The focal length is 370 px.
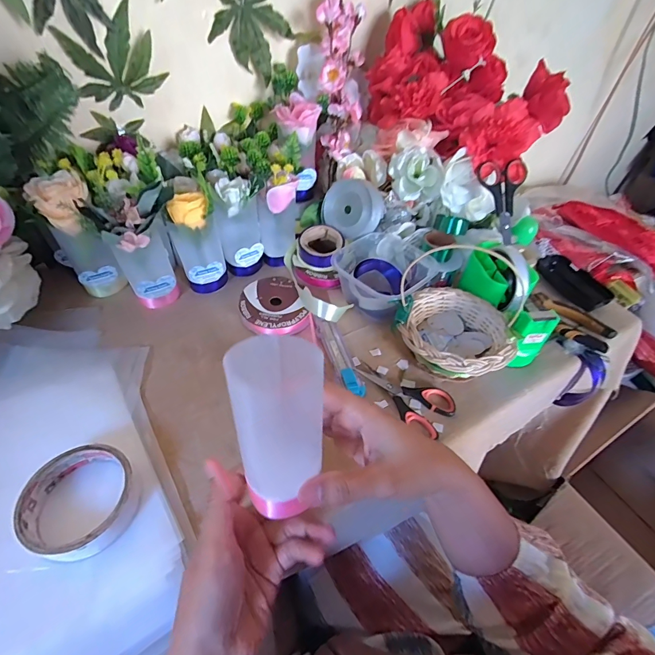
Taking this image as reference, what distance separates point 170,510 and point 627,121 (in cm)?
141.0

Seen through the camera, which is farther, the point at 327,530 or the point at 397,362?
the point at 397,362

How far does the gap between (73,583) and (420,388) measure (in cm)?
35.3

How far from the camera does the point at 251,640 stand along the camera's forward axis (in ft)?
0.79

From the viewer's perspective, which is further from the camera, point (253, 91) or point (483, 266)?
point (253, 91)

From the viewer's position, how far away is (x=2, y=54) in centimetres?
39.2

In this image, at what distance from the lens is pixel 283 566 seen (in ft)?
0.89

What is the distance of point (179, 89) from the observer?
0.49 metres

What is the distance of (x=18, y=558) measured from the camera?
29.4 cm

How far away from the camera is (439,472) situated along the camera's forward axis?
0.27 metres

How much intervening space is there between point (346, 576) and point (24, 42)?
676mm

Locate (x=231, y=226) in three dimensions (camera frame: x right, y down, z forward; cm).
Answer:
(-13.0, -13.6, 50.7)

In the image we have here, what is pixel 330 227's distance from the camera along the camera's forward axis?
53.6 centimetres

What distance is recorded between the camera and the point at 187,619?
220 millimetres

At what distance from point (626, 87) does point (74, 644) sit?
1.52 meters

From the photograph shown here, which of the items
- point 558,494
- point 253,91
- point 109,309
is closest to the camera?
point 109,309

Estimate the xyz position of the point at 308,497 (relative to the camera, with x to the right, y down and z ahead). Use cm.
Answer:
(-1.2, 10.6, 23.3)

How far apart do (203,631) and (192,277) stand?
1.257 feet

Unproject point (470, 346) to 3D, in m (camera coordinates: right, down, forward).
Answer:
(0.168, 0.022, 0.441)

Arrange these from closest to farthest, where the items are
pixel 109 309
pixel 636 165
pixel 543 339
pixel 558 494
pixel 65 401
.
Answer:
1. pixel 65 401
2. pixel 543 339
3. pixel 109 309
4. pixel 558 494
5. pixel 636 165

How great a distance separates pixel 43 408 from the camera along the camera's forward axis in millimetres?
387

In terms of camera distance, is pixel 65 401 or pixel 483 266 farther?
pixel 483 266

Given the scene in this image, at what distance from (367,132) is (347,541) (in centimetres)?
57.2
